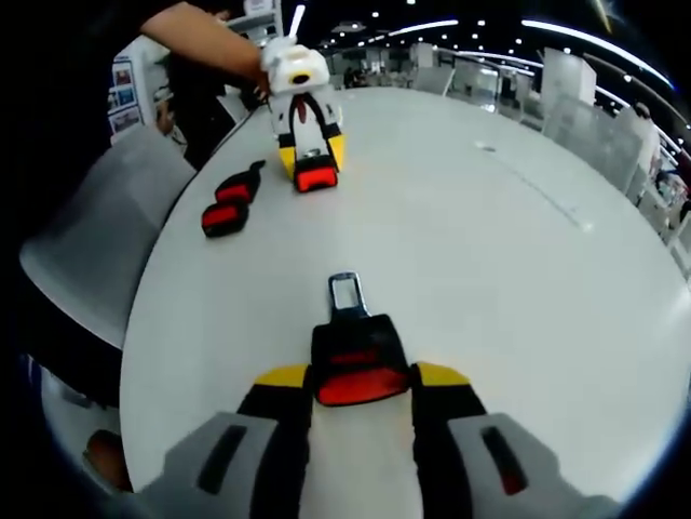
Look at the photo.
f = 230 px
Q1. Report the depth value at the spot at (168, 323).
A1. 15.4 cm

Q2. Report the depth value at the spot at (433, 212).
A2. 22.9 cm

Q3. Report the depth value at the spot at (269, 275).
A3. 18.5 cm

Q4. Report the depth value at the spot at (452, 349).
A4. 13.5 cm

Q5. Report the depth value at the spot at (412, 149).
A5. 35.3 cm

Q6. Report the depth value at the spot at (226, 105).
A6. 85.3 cm

